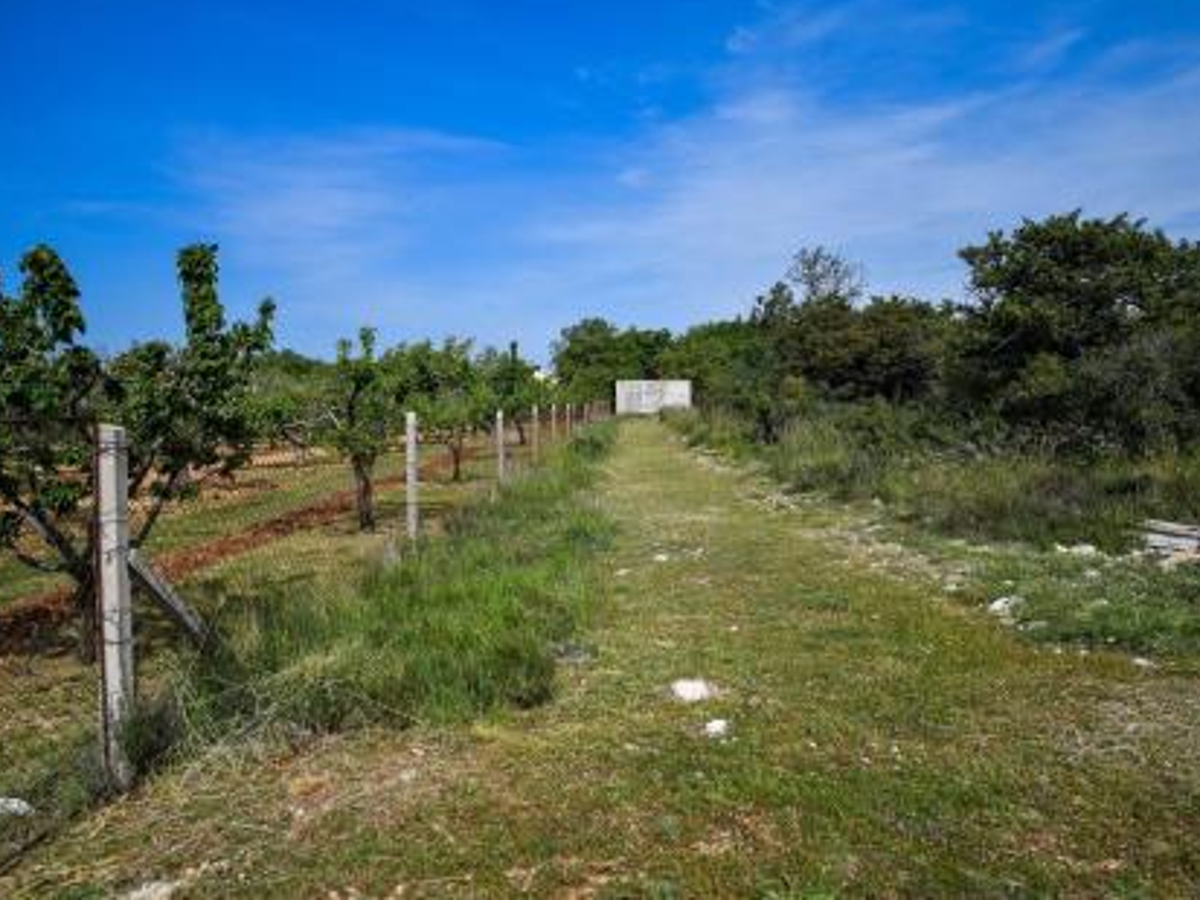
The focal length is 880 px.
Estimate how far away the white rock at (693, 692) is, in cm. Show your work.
Edge pixels: (670, 690), (718, 690)
Real span ≈ 25.6 cm
Apparent span = 718 − 670 = 48 px
Depth = focal length × real span ÷ apparent span = 880 × 25.6 ÷ 48 = 469.3 cm
